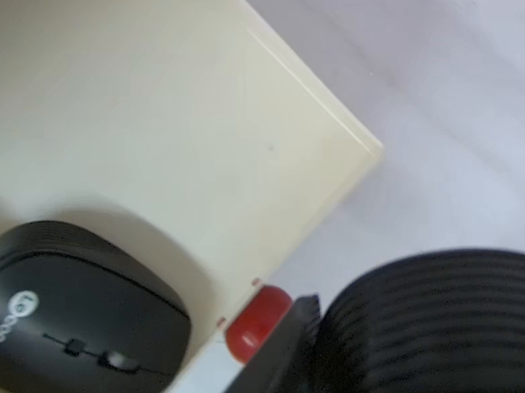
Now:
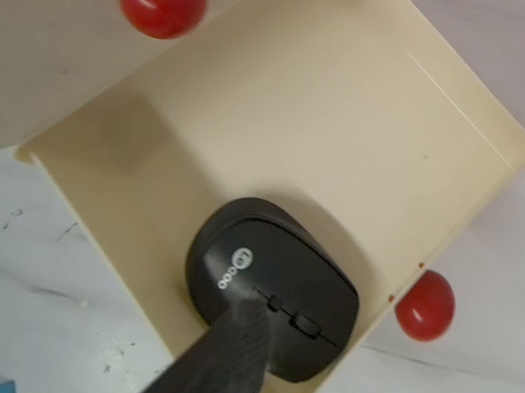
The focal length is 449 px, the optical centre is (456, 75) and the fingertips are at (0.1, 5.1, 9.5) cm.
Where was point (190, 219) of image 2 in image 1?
out of view
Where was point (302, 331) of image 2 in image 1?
[116, 369]
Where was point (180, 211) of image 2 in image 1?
out of view
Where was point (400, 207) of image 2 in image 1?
[239, 211]
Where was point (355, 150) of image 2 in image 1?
[180, 148]
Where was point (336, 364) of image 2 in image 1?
out of view
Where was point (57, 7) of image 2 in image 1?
out of view
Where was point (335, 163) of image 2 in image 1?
[155, 165]
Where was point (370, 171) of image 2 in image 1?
[201, 172]
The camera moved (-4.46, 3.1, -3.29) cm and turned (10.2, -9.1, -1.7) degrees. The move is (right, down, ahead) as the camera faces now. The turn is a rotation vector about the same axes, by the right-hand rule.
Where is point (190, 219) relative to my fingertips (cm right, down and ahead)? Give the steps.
Match in image 1: out of view, so can't triangulate
Depth by eye ≈ 25.8 cm
Right of the camera ≈ -15.3 cm
Down from the camera ≈ 7.8 cm
From the fingertips = (right, down, depth) − fingertips = (-15.3, 7.8, 25.8) − (0.1, 5.1, 9.5) = (-15.4, 2.7, 16.3) cm
Between the fingers? no
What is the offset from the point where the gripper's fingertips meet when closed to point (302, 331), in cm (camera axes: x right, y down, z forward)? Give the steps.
Match in image 1: (116, 369)
Lens distortion: small
With the camera's turn undone = (116, 369) rotated by (-10.2, 9.1, 1.7) degrees = (171, 447)
Disparity in x = 171 − 302 = -131 px
Pixels from centre = 171 − 456 = -285 px
Depth = (focal length × move right − pixels from centre × move ahead) ÷ disparity = (449 × (-4.46) − (-285) × (-3.29)) ÷ (-131) = (-2002.54 − 937.65) ÷ (-131) = -2940.19 ÷ (-131) = 22.4 cm
Right of the camera ≈ -7.7 cm
Down from the camera ≈ 12.0 cm
From the fingertips = (right, down, depth) − fingertips = (-7.7, 12.0, 22.4) − (0.1, 5.1, 9.5) = (-7.8, 6.9, 12.9) cm
Between the fingers? no
